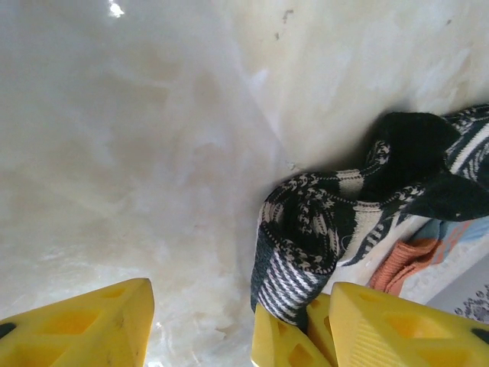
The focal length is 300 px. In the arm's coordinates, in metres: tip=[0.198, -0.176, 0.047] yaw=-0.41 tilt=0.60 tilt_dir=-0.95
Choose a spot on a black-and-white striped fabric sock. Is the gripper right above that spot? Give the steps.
Black-and-white striped fabric sock: at (322, 219)
Where the gripper would land: (195, 221)
Error right in the image ≈ 0.045 m
Error up in the image ≈ -0.002 m
Image right, in the arm's axes = (cos(yaw), sin(yaw)) = (cos(-0.41), sin(-0.41)) = (0.917, -0.399)
Image up, in the arm's axes = (-sin(yaw), cos(yaw)) = (0.399, 0.917)
Move = error right · image right + error up · image up = 0.045 · (0.917, -0.399) + (-0.002) · (0.399, 0.917) = (0.040, -0.020) m
Target = tip + move = (0.198, -0.176) + (0.040, -0.020) = (0.238, -0.196) m
Length of the move = √(0.040² + (-0.020)²) = 0.045 m
Lined up (within 0.02 m)? 0.045 ≥ 0.02, so no
